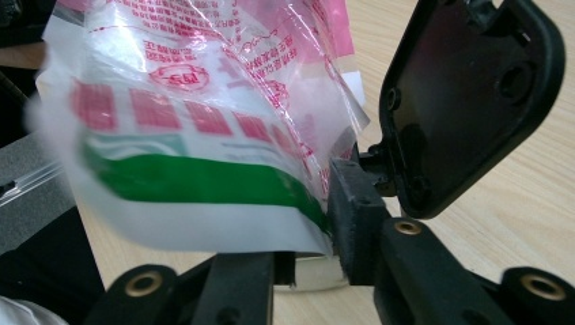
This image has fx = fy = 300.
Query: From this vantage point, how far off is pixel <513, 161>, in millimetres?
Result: roughly 223 mm
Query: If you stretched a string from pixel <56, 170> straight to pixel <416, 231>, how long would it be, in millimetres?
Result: roughly 1396 mm
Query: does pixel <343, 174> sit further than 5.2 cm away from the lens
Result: yes
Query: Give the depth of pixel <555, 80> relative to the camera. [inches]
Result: roughly 2.4 in
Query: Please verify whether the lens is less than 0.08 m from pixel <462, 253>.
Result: no
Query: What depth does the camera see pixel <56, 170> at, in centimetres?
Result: roughly 112.1 cm
